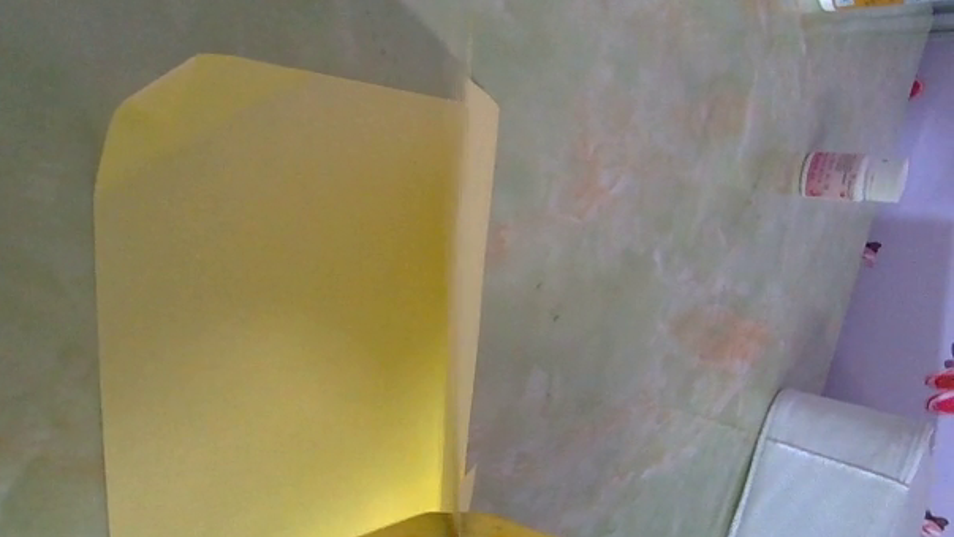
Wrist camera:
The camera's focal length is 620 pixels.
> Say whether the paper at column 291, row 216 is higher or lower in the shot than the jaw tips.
Higher
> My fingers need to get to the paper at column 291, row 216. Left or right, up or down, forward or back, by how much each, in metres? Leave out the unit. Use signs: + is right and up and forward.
[-0.033, 0.029, 0.047]
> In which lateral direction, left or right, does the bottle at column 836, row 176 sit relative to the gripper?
right
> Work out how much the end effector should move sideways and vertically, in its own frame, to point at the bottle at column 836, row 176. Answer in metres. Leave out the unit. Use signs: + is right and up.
[0.226, -0.038]
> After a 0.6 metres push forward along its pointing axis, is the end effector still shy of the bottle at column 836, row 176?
No
